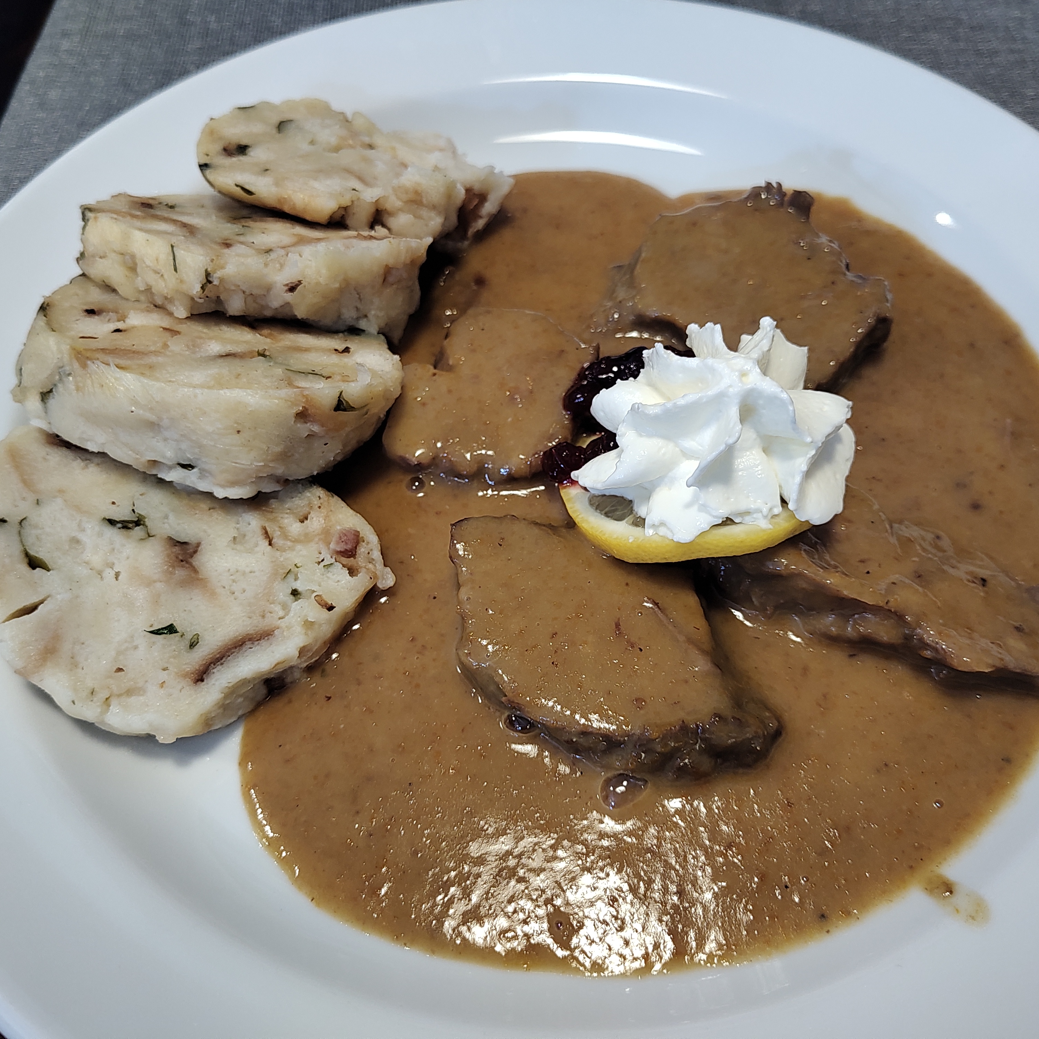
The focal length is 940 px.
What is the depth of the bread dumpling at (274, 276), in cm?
22.2
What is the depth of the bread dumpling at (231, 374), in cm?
20.4
